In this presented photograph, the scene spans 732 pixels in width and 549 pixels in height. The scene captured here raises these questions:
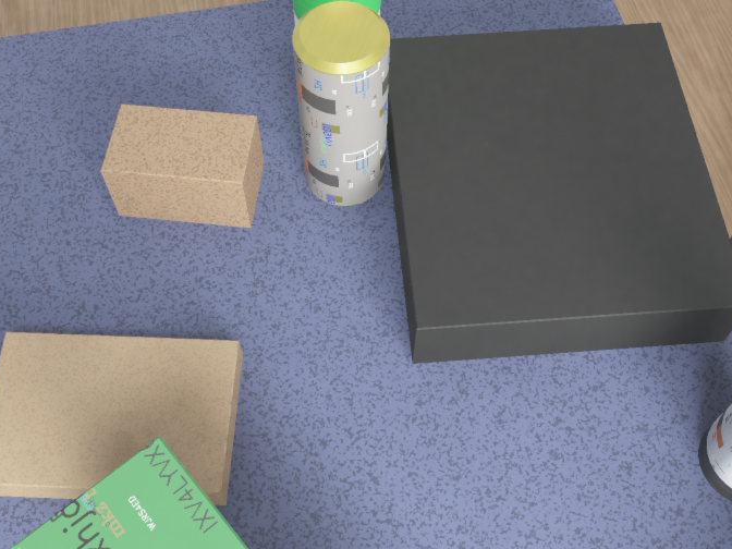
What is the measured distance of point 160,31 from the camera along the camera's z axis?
68.2cm

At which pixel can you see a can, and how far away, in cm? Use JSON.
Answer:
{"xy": [342, 100], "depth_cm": 51.1}

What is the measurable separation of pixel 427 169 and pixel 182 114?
157 mm

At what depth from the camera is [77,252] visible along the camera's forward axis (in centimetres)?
58.9

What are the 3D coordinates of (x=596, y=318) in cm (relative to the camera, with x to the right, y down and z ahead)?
(12.8, 2.4, 51.7)

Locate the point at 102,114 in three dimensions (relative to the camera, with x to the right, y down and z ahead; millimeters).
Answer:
(-182, -111, 644)

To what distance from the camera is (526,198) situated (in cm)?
55.3

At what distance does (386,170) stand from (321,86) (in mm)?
127

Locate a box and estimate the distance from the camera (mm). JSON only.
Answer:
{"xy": [105, 411], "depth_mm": 513}

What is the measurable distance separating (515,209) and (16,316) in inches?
12.16

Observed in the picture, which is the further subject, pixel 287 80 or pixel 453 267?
pixel 287 80

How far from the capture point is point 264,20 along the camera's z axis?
2.255 feet

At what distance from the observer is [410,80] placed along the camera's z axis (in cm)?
59.8

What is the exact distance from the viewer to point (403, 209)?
54.9 centimetres

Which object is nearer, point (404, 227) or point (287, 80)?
point (404, 227)

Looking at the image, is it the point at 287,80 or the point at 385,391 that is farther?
the point at 287,80

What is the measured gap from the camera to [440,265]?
0.531 meters

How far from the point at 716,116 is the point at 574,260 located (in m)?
1.200

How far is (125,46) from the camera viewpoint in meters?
0.675
